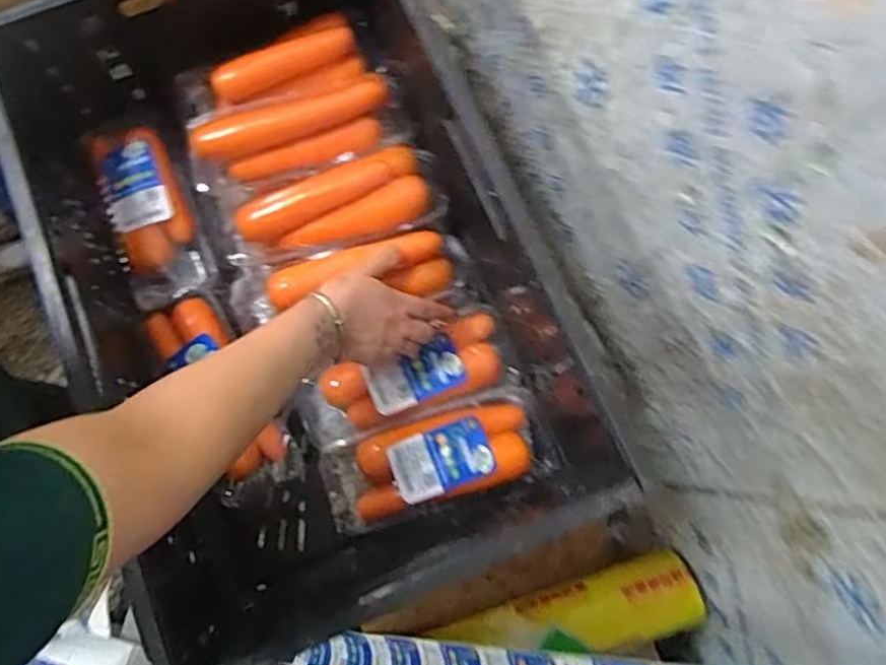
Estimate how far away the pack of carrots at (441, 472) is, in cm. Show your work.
Opposite edges: (353, 497), (532, 443)
True span ≈ 19.7 cm
Span in pixels = √((532 − 353)² + (497 − 443)²) = 187 px
Focal length ≈ 670 px
Depth = focal length × true span / span in pixels = 670 × 19.7 / 187 = 70.6 cm
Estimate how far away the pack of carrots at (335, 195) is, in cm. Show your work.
Opposite edges: (241, 240), (420, 168)
True span ≈ 20.2 cm
Span in pixels = √((420 − 241)² + (240 − 168)²) = 193 px
Depth = focal length × true span / span in pixels = 670 × 20.2 / 193 = 70.1 cm
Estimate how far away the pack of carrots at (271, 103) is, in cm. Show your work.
Opposite edges: (188, 136), (365, 59)
True span ≈ 21.1 cm
Span in pixels = √((365 − 188)² + (136 − 59)²) = 193 px
Depth = focal length × true span / span in pixels = 670 × 21.1 / 193 = 73.2 cm
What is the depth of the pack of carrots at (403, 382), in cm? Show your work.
Opposite edges: (304, 414), (498, 346)
True span ≈ 22.0 cm
Span in pixels = √((498 − 304)² + (414 − 346)²) = 206 px
Depth = focal length × true span / span in pixels = 670 × 22.0 / 206 = 71.6 cm
